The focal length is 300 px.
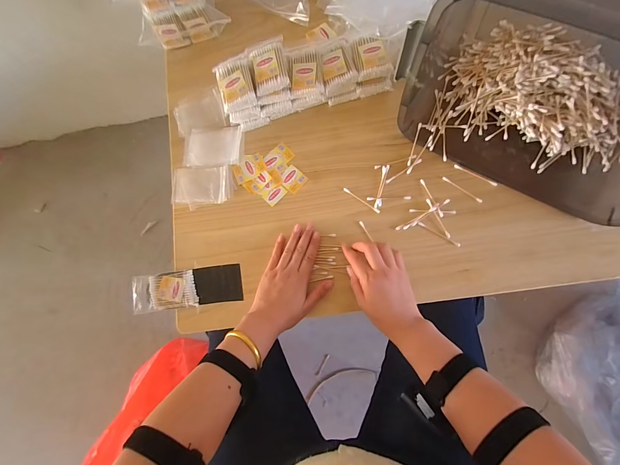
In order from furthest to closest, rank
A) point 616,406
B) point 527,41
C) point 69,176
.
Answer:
1. point 69,176
2. point 616,406
3. point 527,41

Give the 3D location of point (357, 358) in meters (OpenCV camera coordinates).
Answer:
(0.144, 0.383, 0.902)

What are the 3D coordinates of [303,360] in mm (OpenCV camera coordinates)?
(-19, 383, 883)

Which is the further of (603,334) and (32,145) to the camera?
(32,145)

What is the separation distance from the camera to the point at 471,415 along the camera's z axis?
0.319 m

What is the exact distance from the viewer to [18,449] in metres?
0.926

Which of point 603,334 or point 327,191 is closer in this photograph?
point 327,191

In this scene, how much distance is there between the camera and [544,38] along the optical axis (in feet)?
1.343

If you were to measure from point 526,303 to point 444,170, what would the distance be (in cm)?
65.9

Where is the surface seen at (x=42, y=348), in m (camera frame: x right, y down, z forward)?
(-0.900, 0.389, 0.995)

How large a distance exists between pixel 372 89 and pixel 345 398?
0.835m

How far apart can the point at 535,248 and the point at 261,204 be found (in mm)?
438

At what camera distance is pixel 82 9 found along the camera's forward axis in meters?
0.916

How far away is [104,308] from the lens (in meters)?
1.043

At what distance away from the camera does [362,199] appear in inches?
19.60

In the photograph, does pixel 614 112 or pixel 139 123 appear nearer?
pixel 614 112

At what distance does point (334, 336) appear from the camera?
3.026 ft

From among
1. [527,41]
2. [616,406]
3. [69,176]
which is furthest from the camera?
[69,176]

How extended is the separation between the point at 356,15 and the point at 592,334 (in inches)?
37.67

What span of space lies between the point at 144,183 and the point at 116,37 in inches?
19.31

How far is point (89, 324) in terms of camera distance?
40.77 inches

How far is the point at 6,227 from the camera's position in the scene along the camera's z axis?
1.046 meters

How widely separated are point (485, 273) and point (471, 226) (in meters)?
0.076
